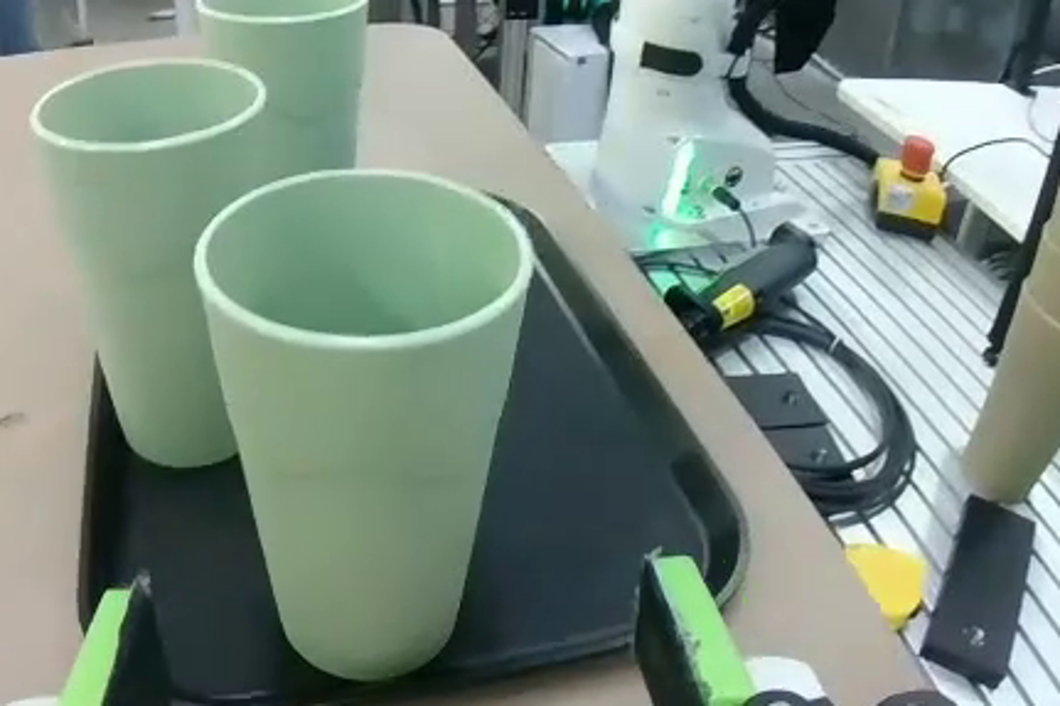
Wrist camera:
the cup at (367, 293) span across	0.072 m
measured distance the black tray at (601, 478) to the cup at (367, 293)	0.157 m
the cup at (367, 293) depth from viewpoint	0.283 m
